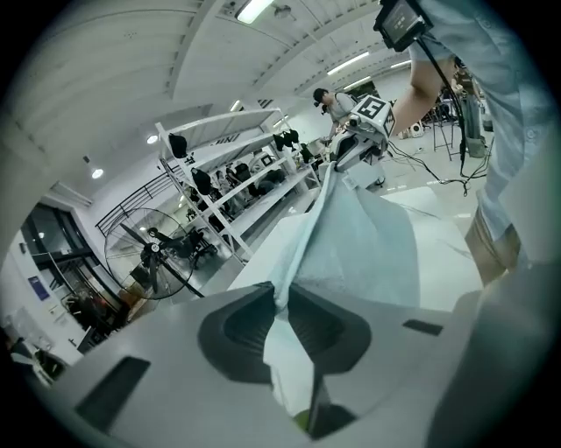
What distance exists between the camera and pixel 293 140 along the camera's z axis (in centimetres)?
204.6

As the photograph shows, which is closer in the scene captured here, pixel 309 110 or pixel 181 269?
pixel 181 269

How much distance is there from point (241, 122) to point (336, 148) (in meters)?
2.10

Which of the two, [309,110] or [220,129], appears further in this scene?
[309,110]

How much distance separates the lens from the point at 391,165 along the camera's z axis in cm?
201.7

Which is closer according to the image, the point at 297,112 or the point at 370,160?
the point at 370,160

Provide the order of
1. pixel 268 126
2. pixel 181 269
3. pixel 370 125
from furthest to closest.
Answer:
pixel 268 126
pixel 181 269
pixel 370 125

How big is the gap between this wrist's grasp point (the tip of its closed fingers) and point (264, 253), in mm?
465

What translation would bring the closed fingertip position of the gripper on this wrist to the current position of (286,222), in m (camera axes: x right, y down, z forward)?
(0.024, -0.044, 0.589)

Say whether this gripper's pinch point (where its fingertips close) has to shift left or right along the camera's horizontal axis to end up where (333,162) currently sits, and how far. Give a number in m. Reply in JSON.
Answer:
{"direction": "right", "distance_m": 0.110}

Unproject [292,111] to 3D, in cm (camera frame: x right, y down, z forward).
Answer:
(51.9, -465.0, 466.1)

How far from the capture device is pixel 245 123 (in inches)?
73.14

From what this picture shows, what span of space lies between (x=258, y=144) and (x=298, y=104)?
447.0 centimetres

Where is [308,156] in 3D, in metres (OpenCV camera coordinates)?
(0.519, -1.203, 2.285)

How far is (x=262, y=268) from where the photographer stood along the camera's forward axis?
1.577ft

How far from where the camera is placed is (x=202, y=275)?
6.094 feet

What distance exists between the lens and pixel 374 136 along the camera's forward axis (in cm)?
22.2

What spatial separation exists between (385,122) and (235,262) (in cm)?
207.2

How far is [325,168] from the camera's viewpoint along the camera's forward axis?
1814mm

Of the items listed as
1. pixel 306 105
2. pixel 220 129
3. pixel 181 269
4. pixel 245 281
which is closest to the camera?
pixel 245 281

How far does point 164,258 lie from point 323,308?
4.470 feet

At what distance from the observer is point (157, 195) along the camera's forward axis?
472.0 cm

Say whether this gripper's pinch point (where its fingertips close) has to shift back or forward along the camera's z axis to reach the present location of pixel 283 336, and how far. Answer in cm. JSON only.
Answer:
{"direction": "forward", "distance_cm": 12.2}

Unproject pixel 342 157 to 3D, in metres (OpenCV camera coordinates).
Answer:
(0.138, -0.142, 0.262)

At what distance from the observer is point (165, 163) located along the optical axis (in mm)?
1239

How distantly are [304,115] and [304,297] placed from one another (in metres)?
6.39

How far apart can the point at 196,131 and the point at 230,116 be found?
0.46 metres
